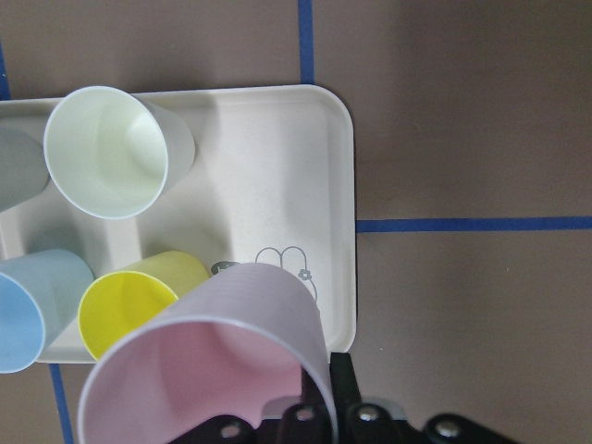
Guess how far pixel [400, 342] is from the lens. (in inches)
14.1 in.
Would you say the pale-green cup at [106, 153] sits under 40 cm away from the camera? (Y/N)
Y.
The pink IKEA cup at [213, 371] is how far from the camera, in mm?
185 mm.
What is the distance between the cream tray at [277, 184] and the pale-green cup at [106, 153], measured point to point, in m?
0.124 m.
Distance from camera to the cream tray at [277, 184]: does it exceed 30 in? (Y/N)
N.
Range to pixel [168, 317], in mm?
128 mm.
